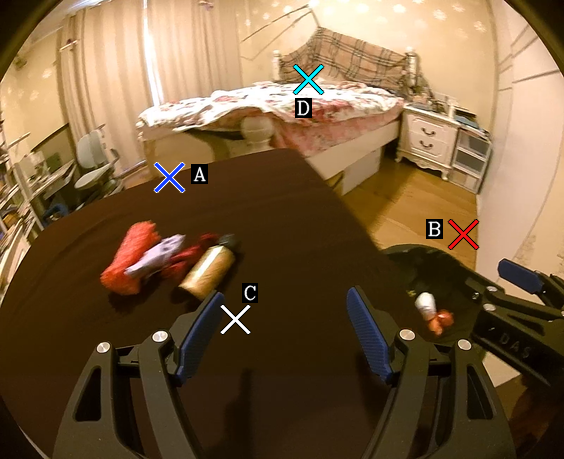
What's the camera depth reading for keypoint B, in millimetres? 997 mm
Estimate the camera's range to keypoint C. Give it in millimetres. 154 mm
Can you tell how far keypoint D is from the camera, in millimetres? 2113 mm
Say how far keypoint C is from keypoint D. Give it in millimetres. 2810 mm
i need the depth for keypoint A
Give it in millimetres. 375 mm
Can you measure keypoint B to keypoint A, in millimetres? 1479 mm
